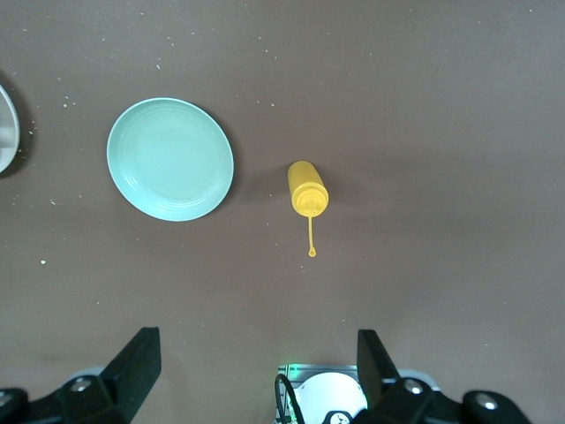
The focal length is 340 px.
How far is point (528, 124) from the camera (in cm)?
54.8
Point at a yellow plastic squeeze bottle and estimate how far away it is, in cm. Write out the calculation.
Position in the image: (309, 193)
Edge pixels: (297, 211), (327, 201)
Apparent size = √((327 - 297)² + (211 - 201)²) = 32 px
True size ≈ 4.1 cm
Depth = focal length × true size / apparent size = 340 × 4.1 / 32 = 43.6 cm
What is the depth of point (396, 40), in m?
0.50
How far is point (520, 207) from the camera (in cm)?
60.2
